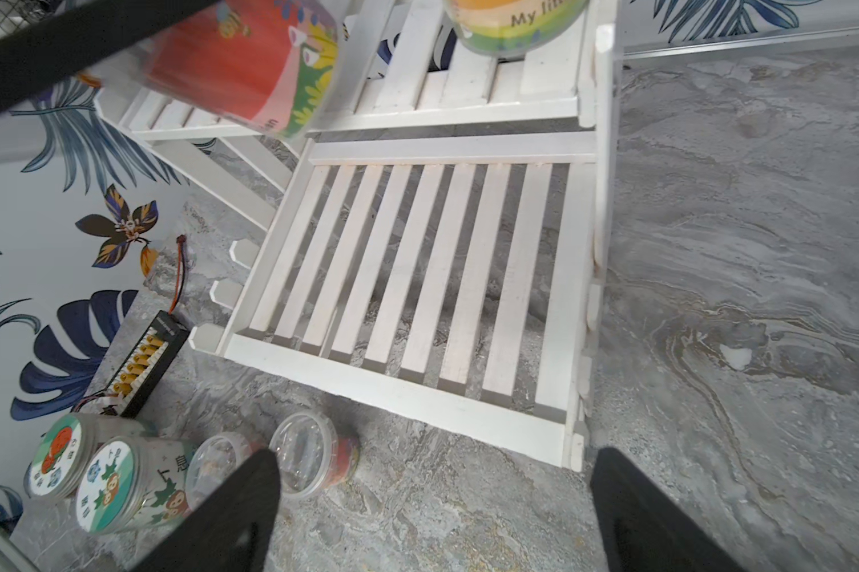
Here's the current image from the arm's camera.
State the distance between the gripper fingertips and the seed container seen at x=240, y=56. Use inches. Just the number.
5
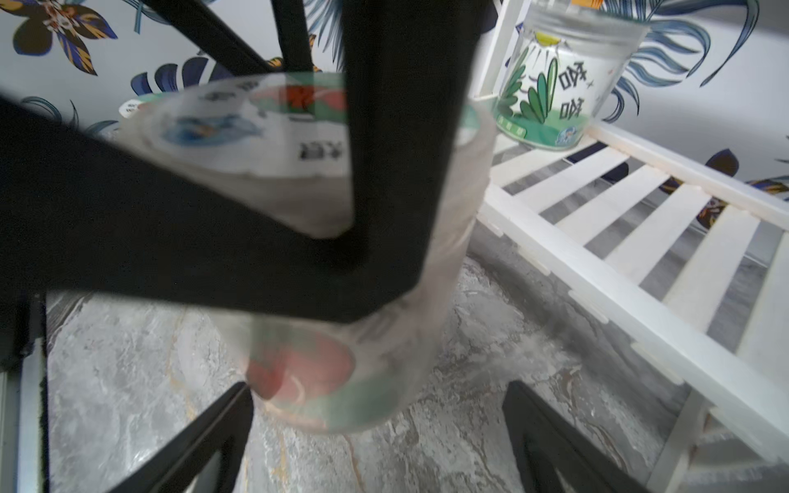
State the distance between the gripper fingertips and the green-labelled jar. Use inches. Just the number.
9
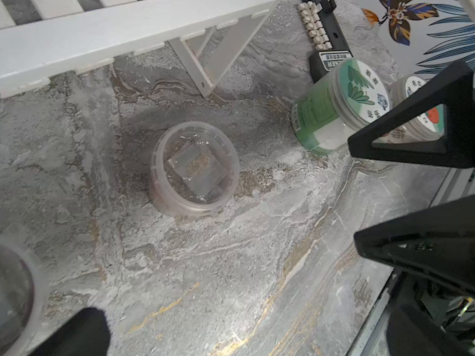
State the distance between the gripper fingertips and the green-labelled jar seen at x=334, y=107. Use inches. Just the number.
11
